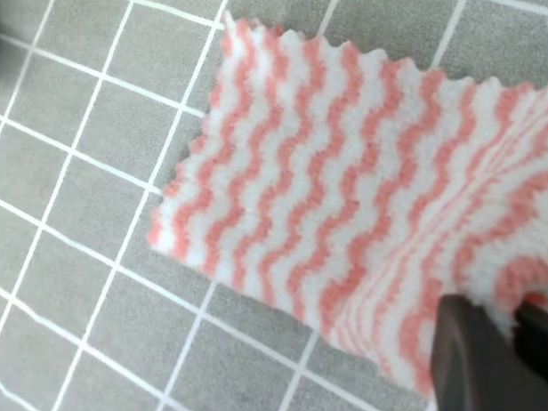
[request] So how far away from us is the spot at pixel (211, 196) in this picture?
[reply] Depth: 22.8 cm.
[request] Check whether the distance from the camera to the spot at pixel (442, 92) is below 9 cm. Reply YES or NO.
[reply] NO.
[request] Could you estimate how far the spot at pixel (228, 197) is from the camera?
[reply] It's roughly 22.5 cm from the lens.
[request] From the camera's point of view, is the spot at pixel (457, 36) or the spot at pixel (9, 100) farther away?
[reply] The spot at pixel (9, 100) is further.
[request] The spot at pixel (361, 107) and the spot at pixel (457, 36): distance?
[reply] Looks like 4.5 cm.
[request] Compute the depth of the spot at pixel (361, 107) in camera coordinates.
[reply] Roughly 20.7 cm from the viewpoint.
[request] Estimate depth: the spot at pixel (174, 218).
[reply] Approximately 23.2 cm.
